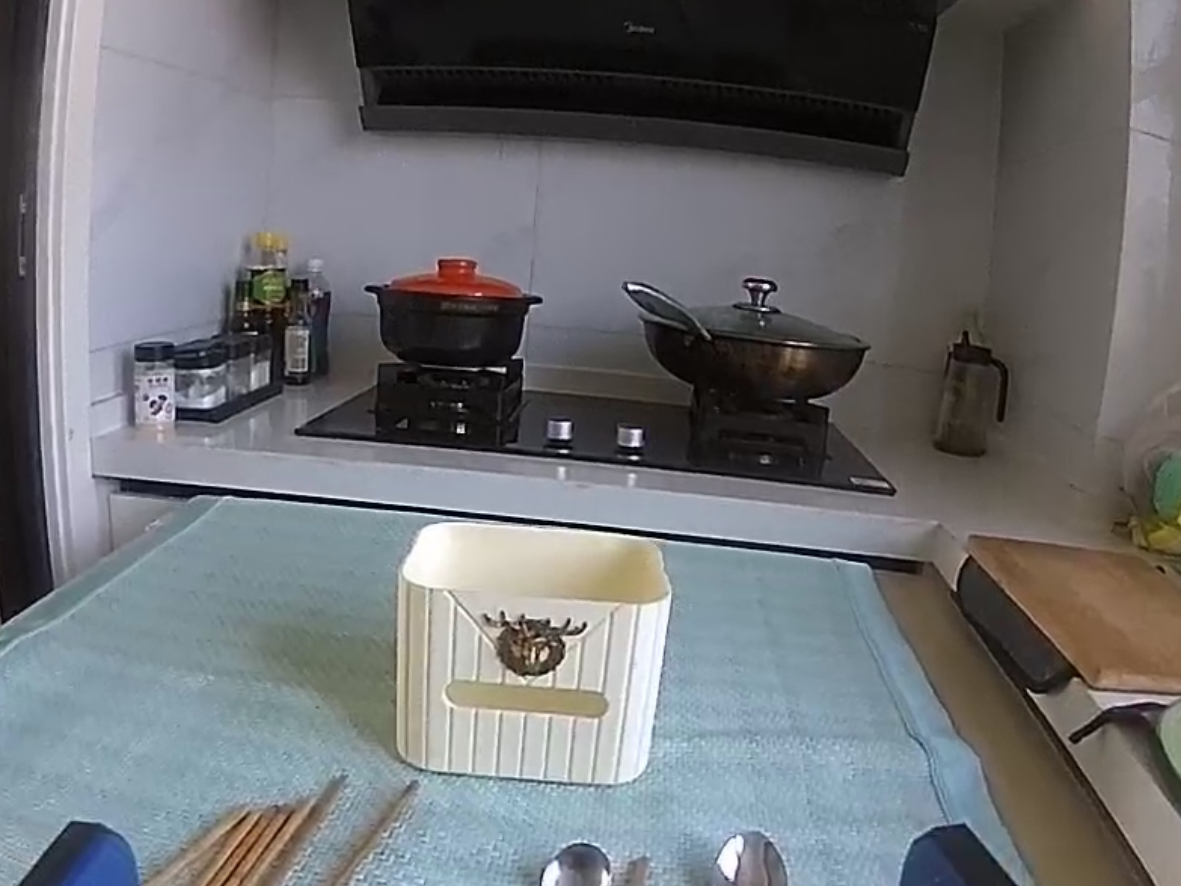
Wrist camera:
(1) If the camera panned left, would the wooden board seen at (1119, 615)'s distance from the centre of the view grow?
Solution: Yes.
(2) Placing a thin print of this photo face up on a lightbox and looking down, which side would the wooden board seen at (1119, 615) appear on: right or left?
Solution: Right.
